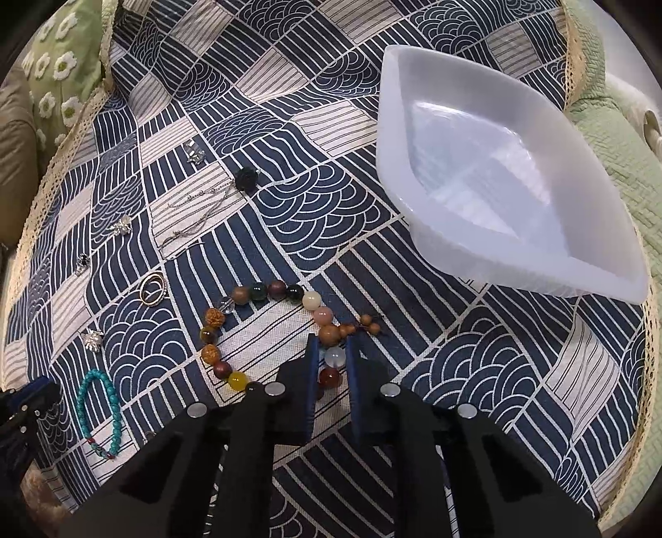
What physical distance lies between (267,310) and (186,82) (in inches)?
13.76

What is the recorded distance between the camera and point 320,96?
0.238 metres

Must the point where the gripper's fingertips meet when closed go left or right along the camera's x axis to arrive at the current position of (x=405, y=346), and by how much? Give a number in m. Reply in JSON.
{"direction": "right", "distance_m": 0.038}

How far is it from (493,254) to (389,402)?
5.8 cm

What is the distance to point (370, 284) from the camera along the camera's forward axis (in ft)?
0.457

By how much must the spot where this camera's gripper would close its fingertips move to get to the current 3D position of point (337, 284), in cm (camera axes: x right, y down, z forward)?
(0.4, -3.1, 1.1)

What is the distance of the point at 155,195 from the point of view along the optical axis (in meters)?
0.178

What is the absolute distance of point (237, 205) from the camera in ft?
0.547

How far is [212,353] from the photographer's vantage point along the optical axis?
0.393 feet

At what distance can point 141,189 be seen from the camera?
18.4cm

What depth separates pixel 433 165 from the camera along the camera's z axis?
0.603 ft

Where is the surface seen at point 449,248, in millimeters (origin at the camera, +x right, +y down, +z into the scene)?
(39, -9, 75)

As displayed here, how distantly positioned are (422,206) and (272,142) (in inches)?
6.79

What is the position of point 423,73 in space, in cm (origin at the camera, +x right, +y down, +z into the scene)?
(10.6, -22.7, 20.5)

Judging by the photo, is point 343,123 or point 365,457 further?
point 343,123

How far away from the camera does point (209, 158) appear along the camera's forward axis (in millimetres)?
195

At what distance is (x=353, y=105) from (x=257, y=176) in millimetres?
140

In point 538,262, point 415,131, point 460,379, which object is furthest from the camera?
point 415,131

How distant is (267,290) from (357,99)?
9.12 inches

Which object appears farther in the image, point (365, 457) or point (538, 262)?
point (365, 457)

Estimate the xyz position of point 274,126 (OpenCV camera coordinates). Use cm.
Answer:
(-5.3, -14.4, 21.2)

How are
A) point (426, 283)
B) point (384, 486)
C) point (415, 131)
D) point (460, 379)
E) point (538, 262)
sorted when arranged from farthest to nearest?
1. point (415, 131)
2. point (426, 283)
3. point (460, 379)
4. point (384, 486)
5. point (538, 262)

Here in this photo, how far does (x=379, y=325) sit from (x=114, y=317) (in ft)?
0.584

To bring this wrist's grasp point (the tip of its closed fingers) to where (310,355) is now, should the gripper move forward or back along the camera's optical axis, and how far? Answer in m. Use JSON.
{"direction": "back", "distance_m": 0.030}

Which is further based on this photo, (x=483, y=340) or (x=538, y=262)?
(x=483, y=340)

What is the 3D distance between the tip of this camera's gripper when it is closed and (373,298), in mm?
34

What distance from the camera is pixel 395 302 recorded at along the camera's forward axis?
0.134 metres
